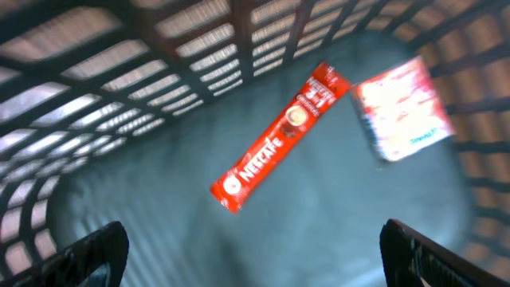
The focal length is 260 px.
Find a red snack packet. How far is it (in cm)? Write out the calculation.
Location: (324, 88)
Opposite edges: (220, 202), (337, 73)
Span in pixels = √((337 − 220)² + (202 − 73)²) = 174 px
Real span ≈ 15.8 cm
Depth = focal length × real span ÷ span in pixels = 260 × 15.8 ÷ 174 = 23.6 cm
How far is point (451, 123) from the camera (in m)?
0.222
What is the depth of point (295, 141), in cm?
23.6
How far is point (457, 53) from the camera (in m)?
0.190
